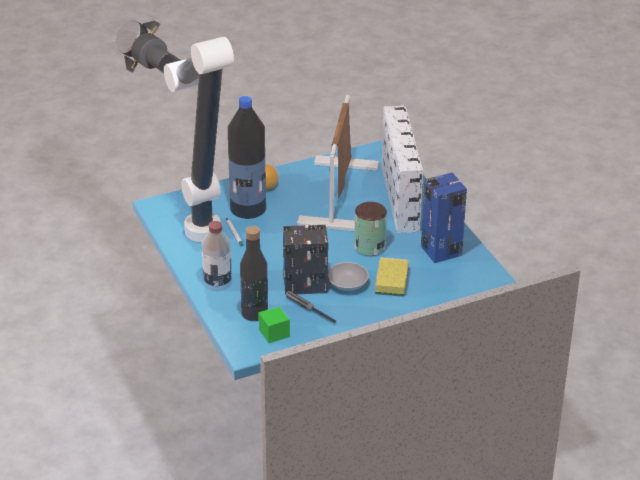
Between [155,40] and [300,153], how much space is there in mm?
1454

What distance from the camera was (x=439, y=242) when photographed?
3659mm

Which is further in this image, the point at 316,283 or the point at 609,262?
the point at 609,262

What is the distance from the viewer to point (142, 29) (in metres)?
3.82

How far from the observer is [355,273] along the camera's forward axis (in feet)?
11.96

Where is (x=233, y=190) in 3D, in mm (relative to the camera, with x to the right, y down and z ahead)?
(-206, -118, 3794)

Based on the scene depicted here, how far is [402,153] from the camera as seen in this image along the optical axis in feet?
12.25

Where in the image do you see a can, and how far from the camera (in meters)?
(370, 228), 3.660 meters

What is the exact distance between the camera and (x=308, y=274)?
11.699 feet

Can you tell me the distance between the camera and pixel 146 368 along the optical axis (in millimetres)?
4328

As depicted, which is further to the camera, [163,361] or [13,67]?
[13,67]

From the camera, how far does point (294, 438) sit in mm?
3292

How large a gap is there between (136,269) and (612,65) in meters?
1.96

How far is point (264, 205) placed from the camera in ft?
12.58

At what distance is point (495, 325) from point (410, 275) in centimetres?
35.8

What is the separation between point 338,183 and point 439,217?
0.972 ft

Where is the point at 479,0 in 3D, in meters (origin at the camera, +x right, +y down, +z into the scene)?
(0.600, -0.901, 5.983)

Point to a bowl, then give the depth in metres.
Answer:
(348, 276), 3.646 metres
